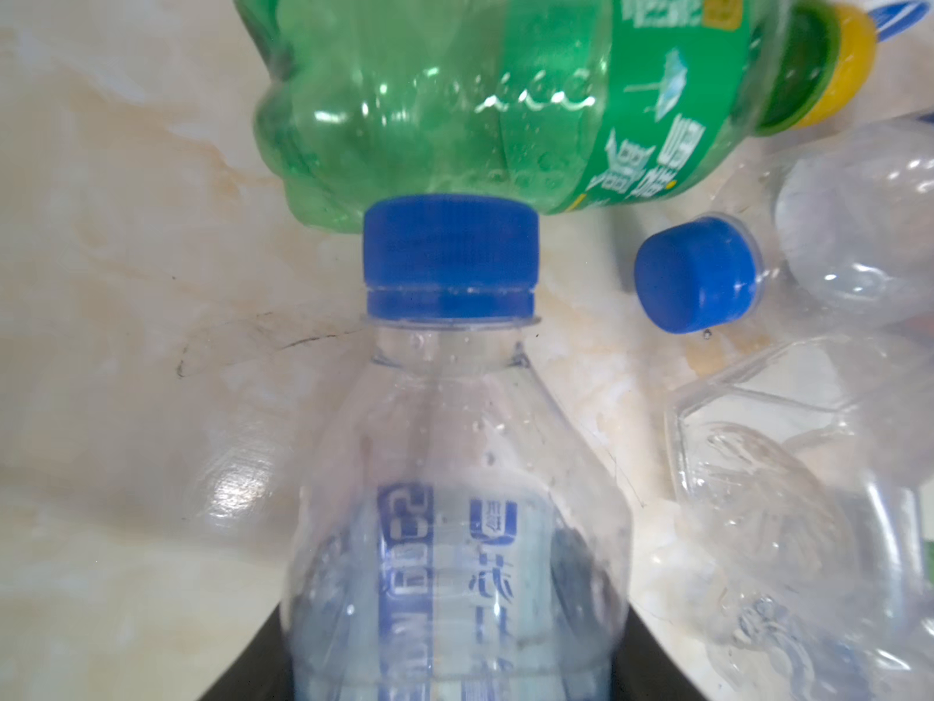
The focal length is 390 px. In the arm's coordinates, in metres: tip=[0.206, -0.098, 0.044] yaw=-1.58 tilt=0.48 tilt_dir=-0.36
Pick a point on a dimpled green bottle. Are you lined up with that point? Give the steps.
Dimpled green bottle: at (561, 106)
Where the gripper would land: (425, 494)
Offset right in the image ≈ 0.020 m
Offset up in the image ≈ 0.093 m
Image right, in the arm's axes = (cos(yaw), sin(yaw)) = (cos(-1.58), sin(-1.58)) = (-0.009, -1.000)
Image up, in the arm's axes = (-sin(yaw), cos(yaw)) = (1.000, -0.009)
Move = offset right × image right + offset up × image up = 0.020 × (-0.009, -1.000) + 0.093 × (1.000, -0.009) = (0.093, -0.021) m
Target = tip + move = (0.206, -0.098) + (0.093, -0.021) = (0.299, -0.119) m
Distance to move = √(0.093² + (-0.021)²) = 0.095 m
Lined up (within 0.02 m)? 0.095 ≥ 0.02, so no
